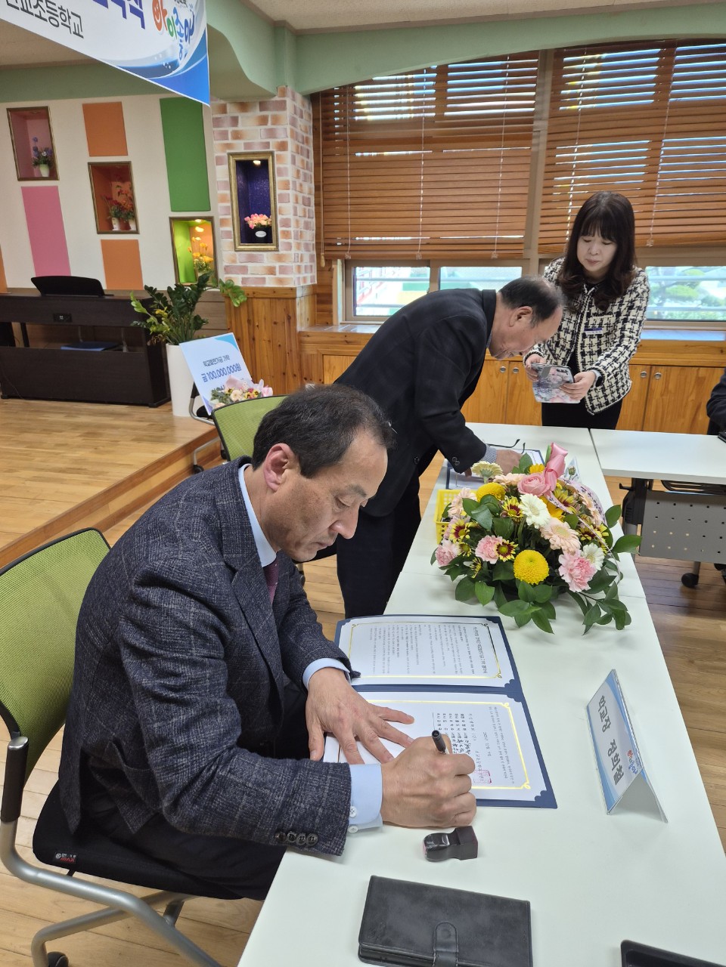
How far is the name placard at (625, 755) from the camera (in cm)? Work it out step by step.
Endpoints: (612, 670), (665, 822)
Actual size ≈ 22.3 cm
Size in pixels = √((665 - 612)² + (822 - 670)²) = 161 px
Focal length ≈ 640 px
Depth = focal length × actual size / size in pixels = 640 × 22.3 / 161 = 88.6 cm
